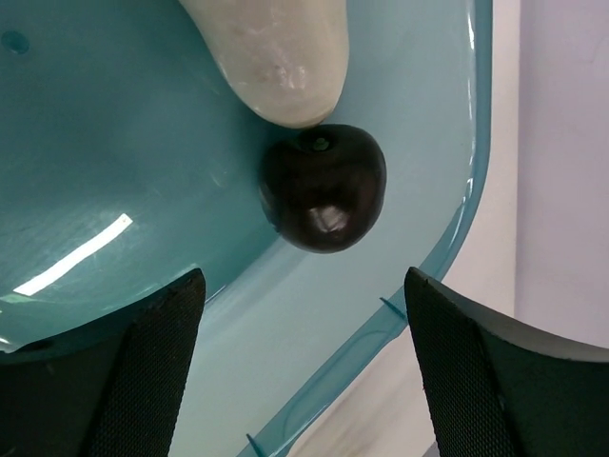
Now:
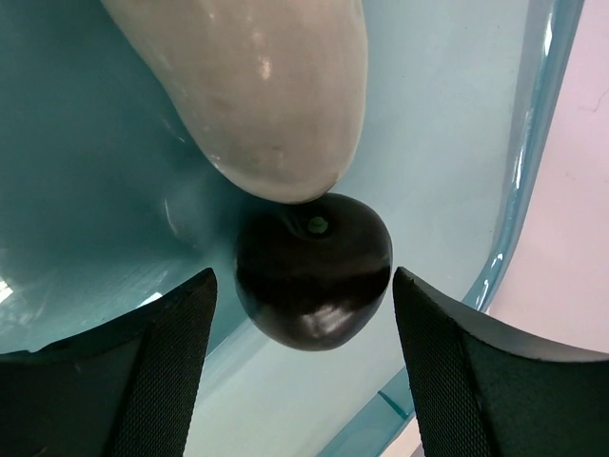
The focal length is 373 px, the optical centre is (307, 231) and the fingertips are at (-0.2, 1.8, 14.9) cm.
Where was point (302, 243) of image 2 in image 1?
[308, 154]
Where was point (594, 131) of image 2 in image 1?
[592, 81]
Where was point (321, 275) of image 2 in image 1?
[324, 176]
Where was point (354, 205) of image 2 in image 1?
[351, 128]
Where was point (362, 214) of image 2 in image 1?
[356, 133]
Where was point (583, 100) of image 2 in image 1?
[579, 52]
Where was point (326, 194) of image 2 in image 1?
[326, 123]
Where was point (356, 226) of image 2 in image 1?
[351, 141]
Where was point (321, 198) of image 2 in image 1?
[323, 124]
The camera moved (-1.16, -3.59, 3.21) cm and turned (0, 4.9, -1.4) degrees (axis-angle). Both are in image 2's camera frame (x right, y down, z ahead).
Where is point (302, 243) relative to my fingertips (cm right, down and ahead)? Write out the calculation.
In image 1: (308, 154)
Lens distortion: small
Without the rotation = (308, 154) rotated by (0, -4.9, 1.4) degrees = (278, 153)
Disparity in y = 153 − 243 = -90 px
Pixels from centre = 153 − 231 = -78 px
Depth = (focal length × move down − pixels from centre × move ahead) / disparity = (373 × (-3.59) − (-78) × 3.21) / (-90) = (-1339.07 − (-250.38)) / (-90) = -1088.69 / (-90) = 12.1 cm
Right of the camera = (x − centre x) × depth / focal length = (302 − 307) × 12.1 / 373 = -0.2 cm
Down from the camera = (y − centre y) × depth / focal length = (243 − 231) × 12.1 / 373 = 0.4 cm
Offset = (right, down, depth) − fingertips = (-0.2, 0.4, 12.1) − (-0.2, 1.8, 14.9) = (0.0, -1.4, -2.8) cm
Between the fingers? no
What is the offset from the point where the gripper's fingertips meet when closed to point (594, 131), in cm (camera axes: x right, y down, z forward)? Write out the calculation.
In image 1: (592, 81)
Lens distortion: small
Without the rotation = (592, 81) rotated by (0, -4.9, 1.4) degrees = (548, 96)
Disparity in x = 548 − 594 = -46 px
Pixels from centre = 548 − 307 = 241 px
Depth = (focal length × move right − pixels from centre × move ahead) / disparity = (373 × (-1.16) − 241 × 3.21) / (-46) = (-432.68 − 773.61) / (-46) = -1206.29 / (-46) = 26.2 cm
Right of the camera ≈ 20.4 cm
Down from the camera ≈ -7.1 cm
Offset = (right, down, depth) − fingertips = (20.4, -7.1, 26.2) − (-0.2, 1.8, 14.9) = (20.6, -8.9, 11.3) cm
Between the fingers? no
